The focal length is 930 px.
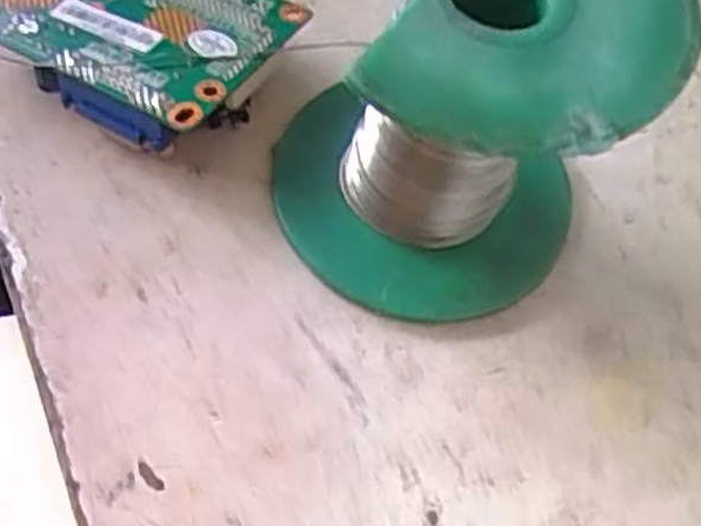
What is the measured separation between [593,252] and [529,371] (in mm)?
35

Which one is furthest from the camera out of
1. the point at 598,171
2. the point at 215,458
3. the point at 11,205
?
the point at 598,171

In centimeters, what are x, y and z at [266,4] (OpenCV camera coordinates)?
(-2.1, -6.3, 23.1)

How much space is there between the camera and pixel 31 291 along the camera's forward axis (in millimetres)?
200

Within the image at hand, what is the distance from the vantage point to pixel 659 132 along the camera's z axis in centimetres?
24.2

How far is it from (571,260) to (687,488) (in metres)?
0.056

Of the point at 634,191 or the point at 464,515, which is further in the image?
the point at 634,191

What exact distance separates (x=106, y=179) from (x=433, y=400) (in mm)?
92

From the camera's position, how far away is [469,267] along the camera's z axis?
0.218 meters

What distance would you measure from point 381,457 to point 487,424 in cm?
2.4

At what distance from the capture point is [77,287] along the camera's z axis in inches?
7.86

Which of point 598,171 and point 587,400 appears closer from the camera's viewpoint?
point 587,400

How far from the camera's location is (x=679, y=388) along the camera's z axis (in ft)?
0.701

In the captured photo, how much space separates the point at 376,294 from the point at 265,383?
0.033 m

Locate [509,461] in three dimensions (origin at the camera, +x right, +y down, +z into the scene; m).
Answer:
(0.033, 0.042, 0.199)

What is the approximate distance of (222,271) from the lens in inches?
8.31

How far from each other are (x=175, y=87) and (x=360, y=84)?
0.068 meters

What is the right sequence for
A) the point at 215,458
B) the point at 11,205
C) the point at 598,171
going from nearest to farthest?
the point at 215,458
the point at 11,205
the point at 598,171

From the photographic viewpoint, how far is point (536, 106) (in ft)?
0.531

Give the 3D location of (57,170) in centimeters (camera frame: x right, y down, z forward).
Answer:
(-6.9, -2.2, 21.5)

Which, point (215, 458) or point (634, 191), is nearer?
point (215, 458)

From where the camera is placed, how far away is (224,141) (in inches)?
8.93

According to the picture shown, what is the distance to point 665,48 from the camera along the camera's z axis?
0.168 metres
